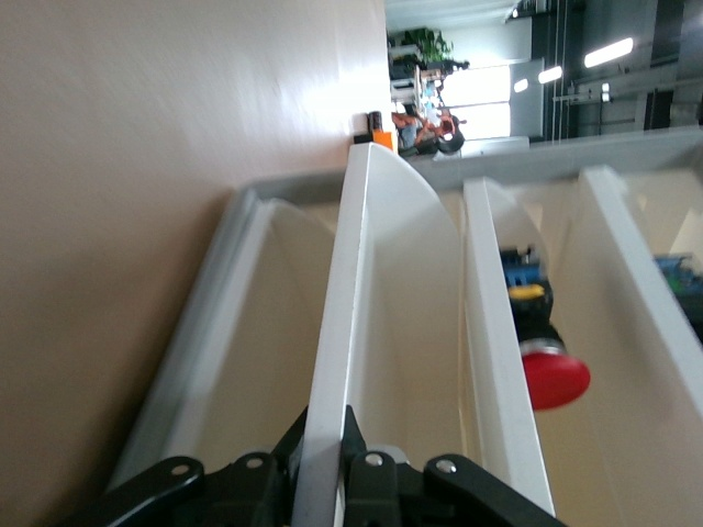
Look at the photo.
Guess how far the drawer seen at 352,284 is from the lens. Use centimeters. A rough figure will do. 20
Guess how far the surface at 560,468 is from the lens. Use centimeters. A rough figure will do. 23
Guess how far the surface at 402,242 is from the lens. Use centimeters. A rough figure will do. 28
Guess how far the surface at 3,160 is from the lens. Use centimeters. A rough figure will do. 13
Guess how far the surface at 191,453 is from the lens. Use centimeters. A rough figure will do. 17
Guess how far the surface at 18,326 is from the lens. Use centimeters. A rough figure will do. 13
